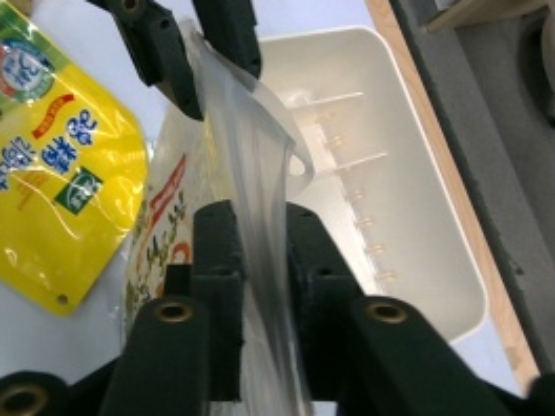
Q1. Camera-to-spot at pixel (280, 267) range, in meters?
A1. approx. 0.09 m

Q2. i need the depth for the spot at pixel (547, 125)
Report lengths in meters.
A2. approx. 1.75 m

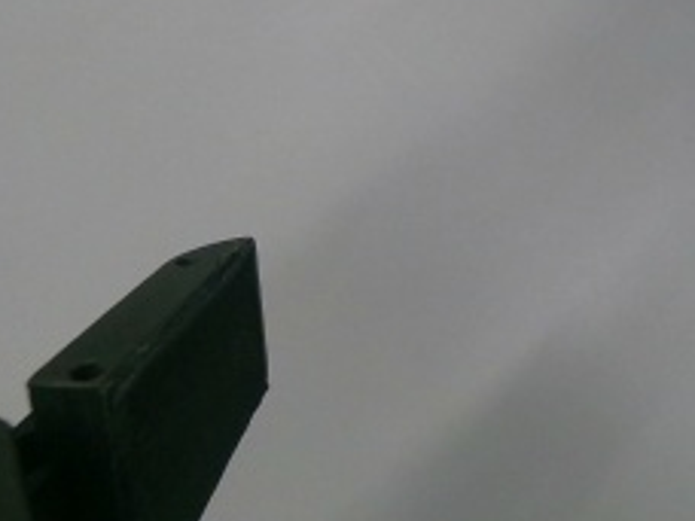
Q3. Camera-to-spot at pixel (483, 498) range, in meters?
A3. approx. 0.14 m

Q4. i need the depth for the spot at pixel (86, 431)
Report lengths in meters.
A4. approx. 0.07 m

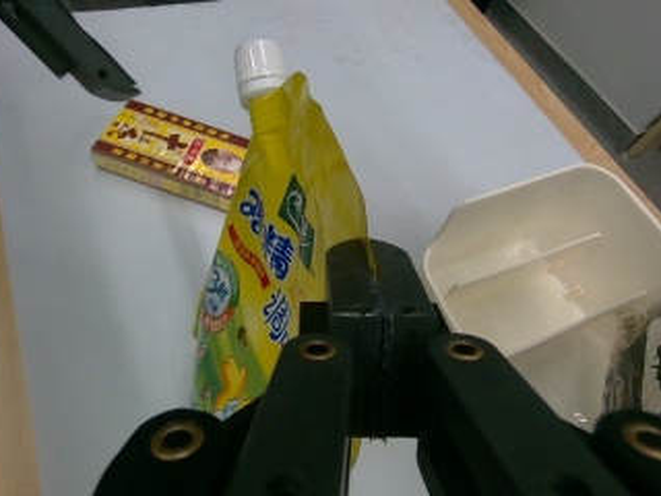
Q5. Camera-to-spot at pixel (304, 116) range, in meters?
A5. approx. 0.15 m

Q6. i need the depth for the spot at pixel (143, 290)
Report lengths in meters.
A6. approx. 0.30 m

